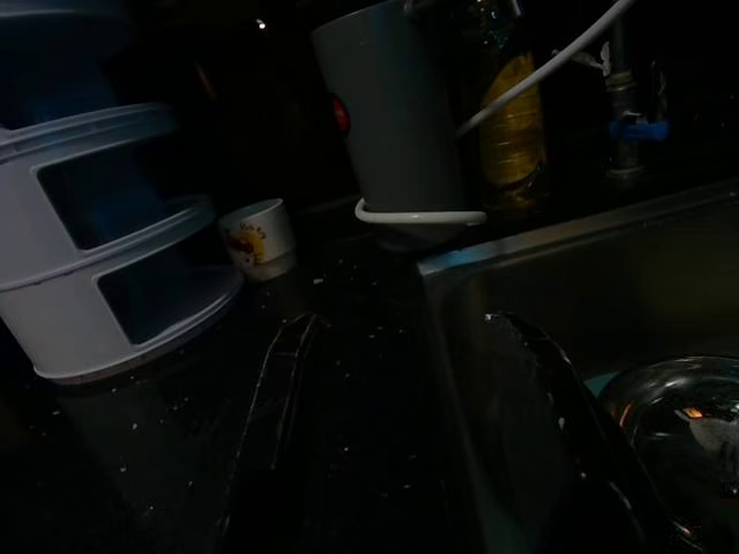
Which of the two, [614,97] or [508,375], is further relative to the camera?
[614,97]

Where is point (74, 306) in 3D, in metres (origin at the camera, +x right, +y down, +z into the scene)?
(-0.252, 0.030, 0.394)

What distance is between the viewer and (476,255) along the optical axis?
48.1 centimetres

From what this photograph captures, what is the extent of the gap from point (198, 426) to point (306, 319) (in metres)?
0.26

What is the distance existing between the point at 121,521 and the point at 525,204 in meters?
0.45

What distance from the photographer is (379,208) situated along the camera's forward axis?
0.48 meters

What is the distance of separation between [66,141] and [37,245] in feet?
0.28

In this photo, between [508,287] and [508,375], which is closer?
[508,375]

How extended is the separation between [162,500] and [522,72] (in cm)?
47.5

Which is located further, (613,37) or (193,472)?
(613,37)

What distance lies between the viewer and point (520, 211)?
1.669 feet

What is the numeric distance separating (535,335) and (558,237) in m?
0.41

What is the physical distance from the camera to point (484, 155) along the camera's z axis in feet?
1.69

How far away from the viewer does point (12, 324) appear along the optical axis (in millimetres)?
419

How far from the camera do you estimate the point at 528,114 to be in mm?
485

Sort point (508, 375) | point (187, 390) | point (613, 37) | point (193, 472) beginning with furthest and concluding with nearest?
point (613, 37) > point (187, 390) > point (193, 472) > point (508, 375)

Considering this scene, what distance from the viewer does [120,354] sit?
0.41 metres

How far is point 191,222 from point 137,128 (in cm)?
9.2

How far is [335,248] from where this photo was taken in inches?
22.14

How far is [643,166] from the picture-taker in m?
0.49

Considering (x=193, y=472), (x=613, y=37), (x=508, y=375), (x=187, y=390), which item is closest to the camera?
(x=508, y=375)

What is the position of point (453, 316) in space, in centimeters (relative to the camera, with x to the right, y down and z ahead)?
(7.3, 4.2, 43.1)

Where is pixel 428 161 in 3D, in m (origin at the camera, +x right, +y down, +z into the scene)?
(0.053, -0.105, 0.450)
